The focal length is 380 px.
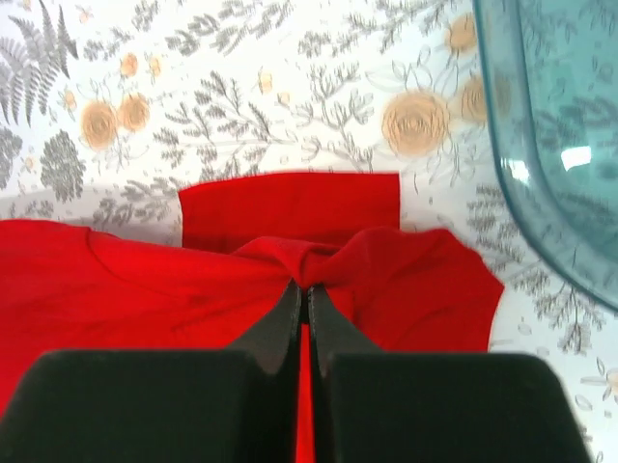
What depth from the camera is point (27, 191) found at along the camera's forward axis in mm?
362

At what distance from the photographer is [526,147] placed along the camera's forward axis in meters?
0.135

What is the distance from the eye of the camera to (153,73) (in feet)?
0.973

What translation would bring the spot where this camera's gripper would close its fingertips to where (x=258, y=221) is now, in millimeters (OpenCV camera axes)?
(-35, -29, 123)

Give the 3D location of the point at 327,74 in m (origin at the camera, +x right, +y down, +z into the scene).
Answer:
(0.012, -0.105, 0.246)

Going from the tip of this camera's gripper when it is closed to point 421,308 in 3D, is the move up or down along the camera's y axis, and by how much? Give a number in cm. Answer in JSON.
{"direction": "down", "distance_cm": 2.3}

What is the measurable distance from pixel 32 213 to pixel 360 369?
429 millimetres

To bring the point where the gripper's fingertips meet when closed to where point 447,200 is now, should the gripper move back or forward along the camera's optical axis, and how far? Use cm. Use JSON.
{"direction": "forward", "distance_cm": 7.7}

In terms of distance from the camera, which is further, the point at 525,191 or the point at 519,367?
the point at 525,191

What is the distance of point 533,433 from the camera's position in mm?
29

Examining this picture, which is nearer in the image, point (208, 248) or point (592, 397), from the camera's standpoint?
point (592, 397)

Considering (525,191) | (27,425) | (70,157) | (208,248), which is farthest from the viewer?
(70,157)

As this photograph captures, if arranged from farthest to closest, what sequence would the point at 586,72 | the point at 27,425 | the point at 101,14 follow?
the point at 101,14 > the point at 586,72 > the point at 27,425

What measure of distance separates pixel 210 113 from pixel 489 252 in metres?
0.214

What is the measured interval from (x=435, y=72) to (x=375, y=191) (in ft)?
0.256

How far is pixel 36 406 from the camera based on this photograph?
0.102ft

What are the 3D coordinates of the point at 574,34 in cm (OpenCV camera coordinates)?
(13.8, -10.5, 19.6)

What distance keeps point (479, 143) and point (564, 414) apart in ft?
0.699

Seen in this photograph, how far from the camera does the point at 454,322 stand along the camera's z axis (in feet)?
0.715

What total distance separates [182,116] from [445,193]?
7.93 inches

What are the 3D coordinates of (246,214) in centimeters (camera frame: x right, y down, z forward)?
(-4.5, -1.5, 27.5)

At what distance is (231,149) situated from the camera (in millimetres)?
277

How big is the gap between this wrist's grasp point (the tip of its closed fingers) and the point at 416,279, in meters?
0.092

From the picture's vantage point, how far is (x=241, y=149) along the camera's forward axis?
27.4 cm

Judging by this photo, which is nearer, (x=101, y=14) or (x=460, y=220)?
(x=460, y=220)

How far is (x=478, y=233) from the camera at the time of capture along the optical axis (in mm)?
222
